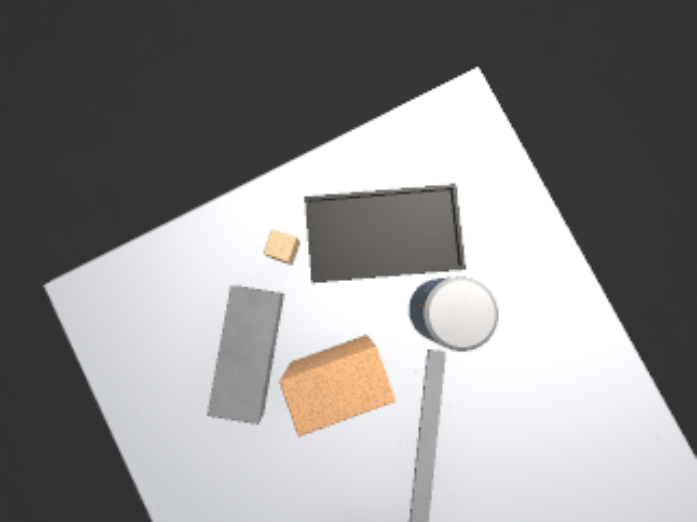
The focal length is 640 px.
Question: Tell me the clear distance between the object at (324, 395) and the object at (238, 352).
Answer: 19 millimeters

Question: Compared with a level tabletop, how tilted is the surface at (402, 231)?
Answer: 0°

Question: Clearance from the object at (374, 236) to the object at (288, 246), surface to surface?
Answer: 9 millimeters

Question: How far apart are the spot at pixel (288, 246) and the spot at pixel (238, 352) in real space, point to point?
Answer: 116 millimeters

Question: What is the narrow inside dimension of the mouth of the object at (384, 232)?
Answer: 83 millimeters

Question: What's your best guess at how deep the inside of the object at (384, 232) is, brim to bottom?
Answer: 17 millimeters

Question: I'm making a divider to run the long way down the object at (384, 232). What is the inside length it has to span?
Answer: 154 millimeters

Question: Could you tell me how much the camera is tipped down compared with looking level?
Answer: 87°

